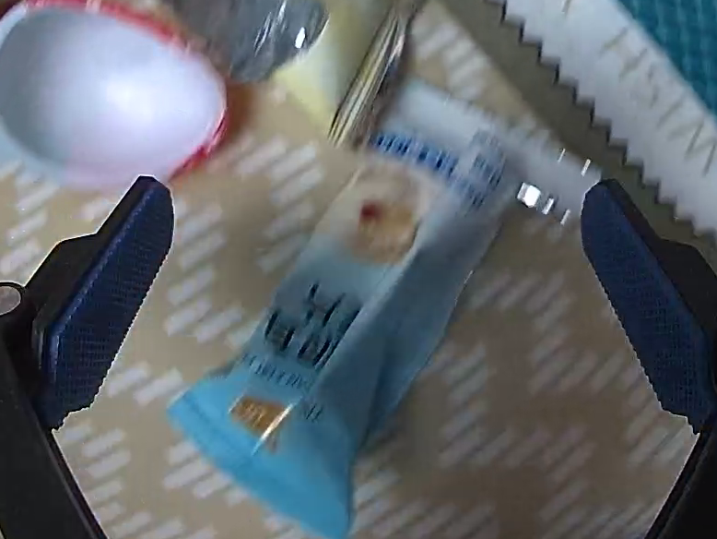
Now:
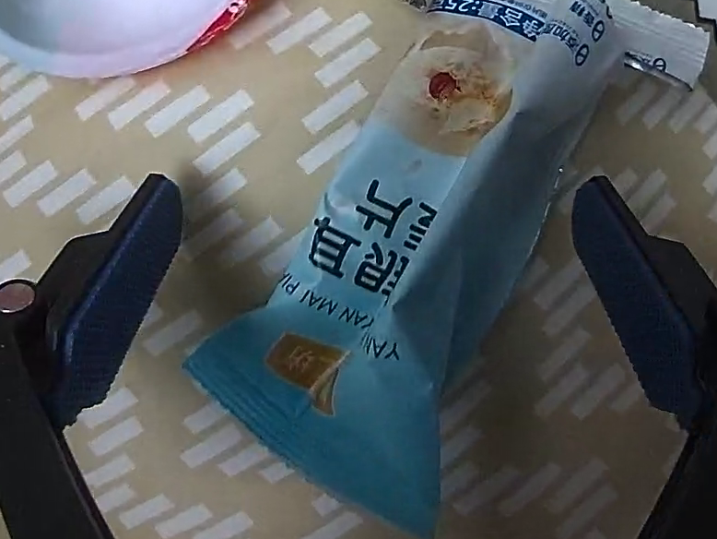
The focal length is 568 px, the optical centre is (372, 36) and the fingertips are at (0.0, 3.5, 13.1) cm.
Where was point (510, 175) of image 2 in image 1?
[417, 288]
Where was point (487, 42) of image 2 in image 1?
[408, 182]
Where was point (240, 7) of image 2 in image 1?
[214, 144]
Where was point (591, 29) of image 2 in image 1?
[488, 180]
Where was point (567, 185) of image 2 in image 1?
[472, 290]
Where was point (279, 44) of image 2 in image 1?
[245, 169]
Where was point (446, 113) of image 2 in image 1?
[374, 233]
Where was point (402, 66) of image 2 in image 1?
[340, 196]
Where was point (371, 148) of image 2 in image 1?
[313, 259]
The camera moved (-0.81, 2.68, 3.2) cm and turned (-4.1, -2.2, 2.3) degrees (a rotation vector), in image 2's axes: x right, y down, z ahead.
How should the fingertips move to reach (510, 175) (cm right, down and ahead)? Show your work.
Same point in image 1: (417, 288)
Lens distortion: large, but it mostly cancels out here
Corrected for the turn = (417, 288) rotated by (4.1, 2.2, -2.3) degrees = (446, 239)
Disparity in x = 446 − 510 = -64 px
Pixels from centre = 446 − 372 = 74 px
Depth = (focal length × move right − pixels from centre × move ahead) / disparity = (568 × (-0.81) − 74 × 3.2) / (-64) = (-460.08 − 236.8) / (-64) = -696.88 / (-64) = 10.9 cm
Right of the camera = (x − centre x) × depth / focal length = (510 − 372) × 10.9 / 568 = 2.6 cm
Down from the camera = (y − centre y) × depth / focal length = (175 − 36) × 10.9 / 568 = 2.7 cm
Offset = (right, down, depth) − fingertips = (2.6, 2.7, 10.9) − (0.0, 3.5, 13.1) = (2.6, -0.8, -2.2) cm
Between the fingers? maybe
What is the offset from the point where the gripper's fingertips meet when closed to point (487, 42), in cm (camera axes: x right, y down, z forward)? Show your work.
Same point in image 1: (408, 182)
Lens distortion: small
Corrected for the turn = (408, 182) rotated by (4.1, 2.2, -2.3) degrees = (434, 138)
Disparity in y = 138 − 42 = 96 px
Pixels from centre = 138 − 36 = 102 px
Depth = (focal length × move down − pixels from centre × move ahead) / disparity = (568 × 2.68 − 102 × 3.2) / 96 = (1522.24 − 326.4) / 96 = 1195.84 / 96 = 12.5 cm
Right of the camera = (x − centre x) × depth / focal length = (487 − 372) × 12.5 / 568 = 2.5 cm
Down from the camera = (y − centre y) × depth / focal length = (42 − 36) × 12.5 / 568 = 0.1 cm
Offset = (right, down, depth) − fingertips = (2.5, 0.1, 12.5) − (0.0, 3.5, 13.1) = (2.5, -3.4, -0.6) cm
Between the fingers? no
